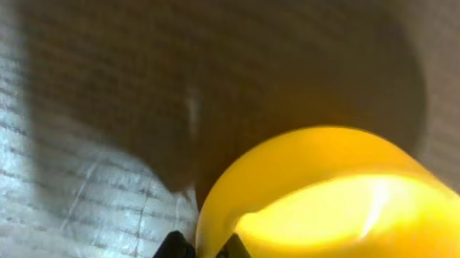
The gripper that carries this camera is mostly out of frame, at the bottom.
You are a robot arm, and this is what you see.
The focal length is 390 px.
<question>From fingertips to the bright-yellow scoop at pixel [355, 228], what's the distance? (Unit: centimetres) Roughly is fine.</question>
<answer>~5 centimeters</answer>
